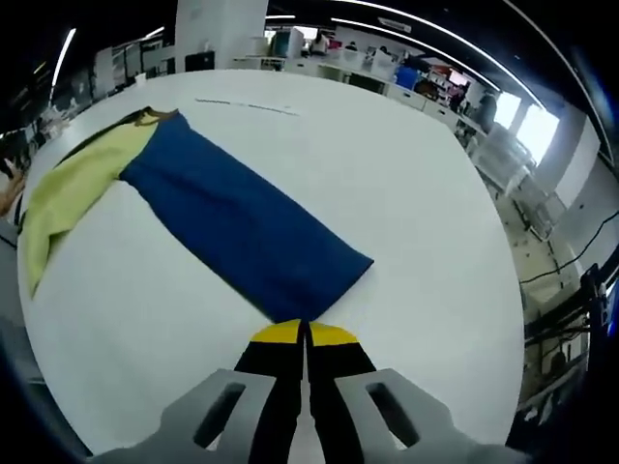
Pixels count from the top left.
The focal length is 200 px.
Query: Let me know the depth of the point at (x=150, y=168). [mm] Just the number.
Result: 201
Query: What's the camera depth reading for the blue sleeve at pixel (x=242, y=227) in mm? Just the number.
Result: 164
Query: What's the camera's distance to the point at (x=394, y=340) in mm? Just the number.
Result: 120
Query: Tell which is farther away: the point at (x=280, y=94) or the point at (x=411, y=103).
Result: point at (x=411, y=103)
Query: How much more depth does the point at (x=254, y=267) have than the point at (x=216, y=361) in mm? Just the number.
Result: 45
